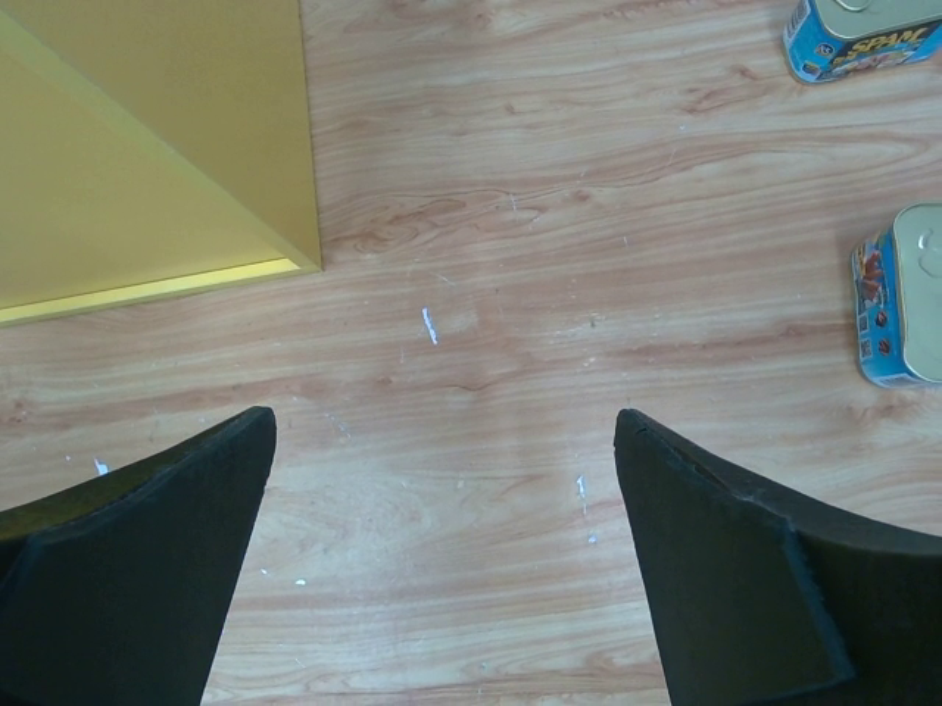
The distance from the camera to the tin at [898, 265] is 31cm.
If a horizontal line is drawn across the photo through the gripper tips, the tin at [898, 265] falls above it.
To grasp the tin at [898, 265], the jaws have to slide right.
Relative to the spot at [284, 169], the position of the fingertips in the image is lower.
